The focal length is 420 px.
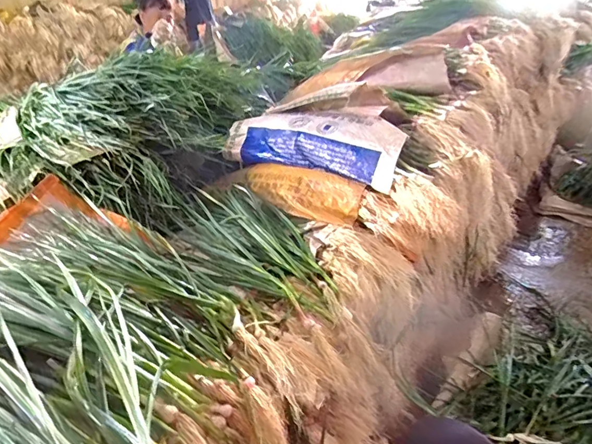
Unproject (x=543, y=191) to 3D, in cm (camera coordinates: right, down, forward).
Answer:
(121.6, -14.9, 214.9)

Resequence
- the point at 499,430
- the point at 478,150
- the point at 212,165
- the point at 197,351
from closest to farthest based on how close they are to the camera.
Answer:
the point at 197,351 < the point at 499,430 < the point at 478,150 < the point at 212,165

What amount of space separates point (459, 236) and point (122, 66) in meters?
1.08

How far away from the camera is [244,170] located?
4.042 feet

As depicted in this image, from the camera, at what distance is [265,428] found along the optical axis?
544mm

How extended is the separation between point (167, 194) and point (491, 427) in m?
0.93

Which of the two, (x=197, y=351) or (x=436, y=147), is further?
(x=436, y=147)

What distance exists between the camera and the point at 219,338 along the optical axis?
2.147 ft

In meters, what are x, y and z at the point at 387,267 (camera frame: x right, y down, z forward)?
(0.194, 0.097, 0.907)

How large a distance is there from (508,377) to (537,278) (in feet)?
2.33

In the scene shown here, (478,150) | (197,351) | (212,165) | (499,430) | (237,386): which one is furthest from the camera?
(212,165)

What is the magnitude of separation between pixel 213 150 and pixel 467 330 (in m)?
0.88

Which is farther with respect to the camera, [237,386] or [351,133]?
[351,133]

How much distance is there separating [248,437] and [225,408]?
47 millimetres

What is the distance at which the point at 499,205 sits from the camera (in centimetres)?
148.3

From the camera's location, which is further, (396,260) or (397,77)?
(397,77)

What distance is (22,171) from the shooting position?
1.01 meters

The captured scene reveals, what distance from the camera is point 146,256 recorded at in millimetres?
818

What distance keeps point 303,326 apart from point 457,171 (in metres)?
0.57

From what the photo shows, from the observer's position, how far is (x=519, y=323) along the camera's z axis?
1343 mm

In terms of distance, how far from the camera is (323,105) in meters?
1.22

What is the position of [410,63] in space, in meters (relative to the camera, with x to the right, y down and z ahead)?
(0.356, -0.495, 1.350)

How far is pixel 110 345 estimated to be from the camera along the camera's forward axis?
0.47 meters
